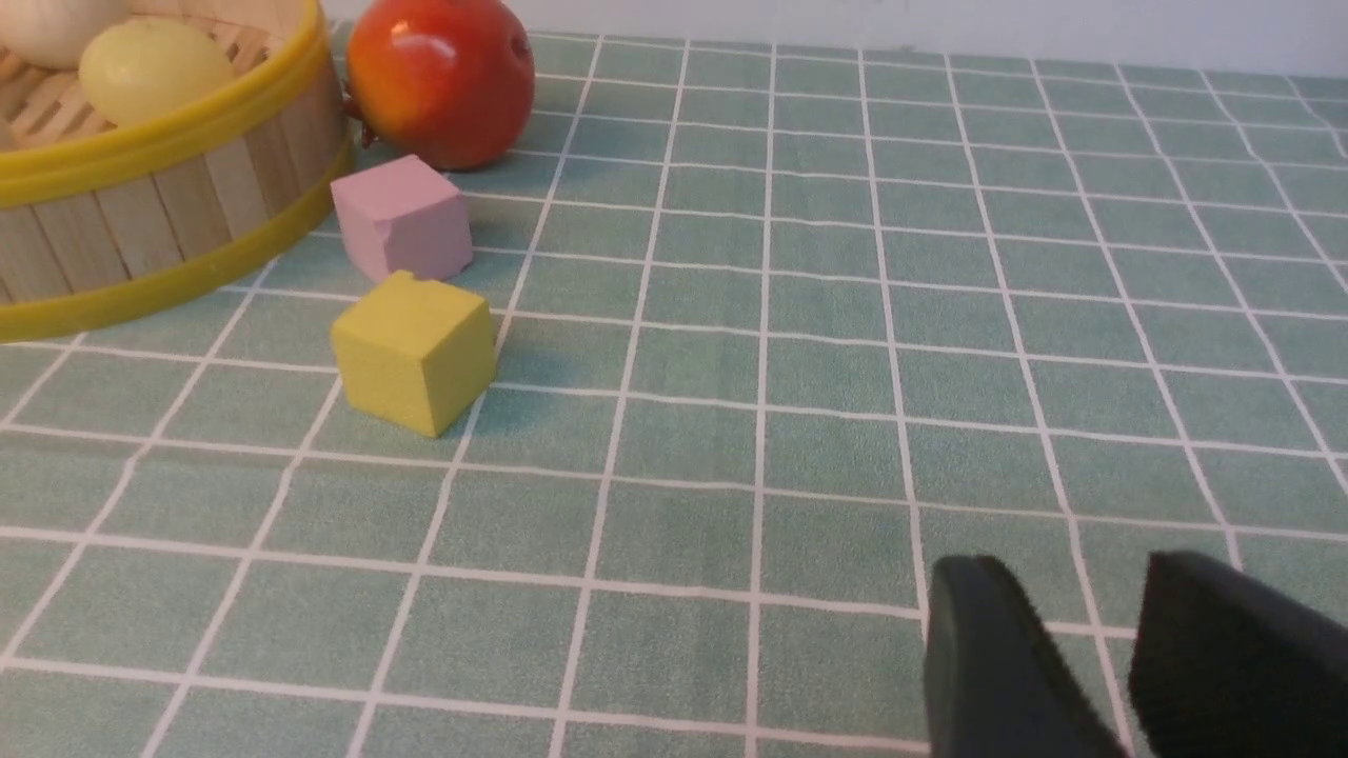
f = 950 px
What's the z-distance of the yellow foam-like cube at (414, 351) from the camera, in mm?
289

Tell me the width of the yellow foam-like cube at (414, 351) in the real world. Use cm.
5.3

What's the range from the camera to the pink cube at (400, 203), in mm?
347

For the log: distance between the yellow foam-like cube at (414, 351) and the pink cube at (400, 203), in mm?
84

